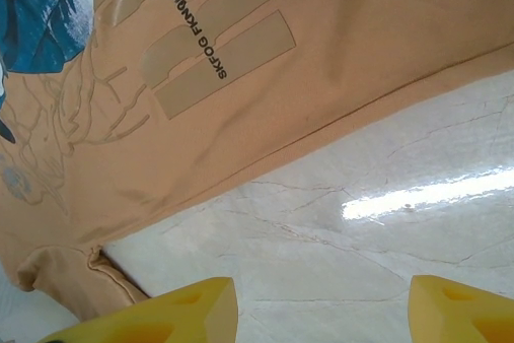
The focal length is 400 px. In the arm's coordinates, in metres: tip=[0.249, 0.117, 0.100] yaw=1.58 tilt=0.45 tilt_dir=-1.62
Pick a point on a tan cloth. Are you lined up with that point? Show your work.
Tan cloth: at (350, 12)
Spot straight below the gripper: (414, 146)
Gap right in the picture: about -0.030 m
Gap up in the picture: about 0.053 m
Picture right, in the arm's axes = (cos(yaw), sin(yaw)) = (cos(1.58), sin(1.58)) = (-0.009, 1.000)
Picture up, in the arm's axes = (-sin(yaw), cos(yaw)) = (-1.000, -0.009)
Move = gap right * picture right + gap up * picture up = -0.030 * (-0.009, 1.000) + 0.053 * (-1.000, -0.009) = (-0.053, -0.030) m
New position = tip + move = (0.249, 0.117) + (-0.053, -0.030) = (0.196, 0.087) m
Distance to move = sqrt((-0.053)^2 + (-0.030)^2) = 0.061 m
Lined up (within 0.02 m)? 0.061 >= 0.02, so no
